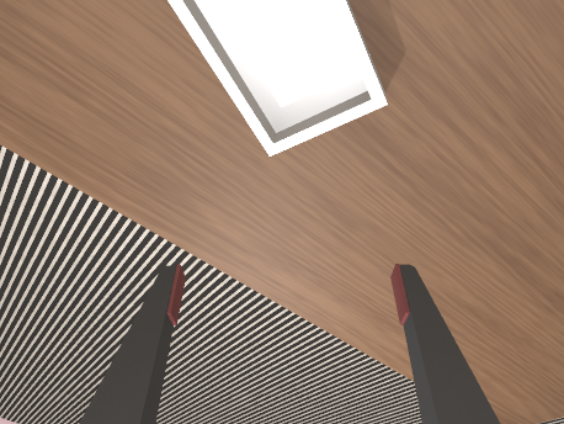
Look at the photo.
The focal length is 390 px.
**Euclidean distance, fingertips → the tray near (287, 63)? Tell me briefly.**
The tray near (287, 63) is located 15.6 centimeters from the end effector's fingertips.

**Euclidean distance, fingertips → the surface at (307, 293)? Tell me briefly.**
The surface at (307, 293) is located 26.6 centimeters from the end effector's fingertips.

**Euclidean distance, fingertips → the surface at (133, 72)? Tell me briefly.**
The surface at (133, 72) is located 19.6 centimeters from the end effector's fingertips.

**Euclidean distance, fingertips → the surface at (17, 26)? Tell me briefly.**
The surface at (17, 26) is located 24.2 centimeters from the end effector's fingertips.

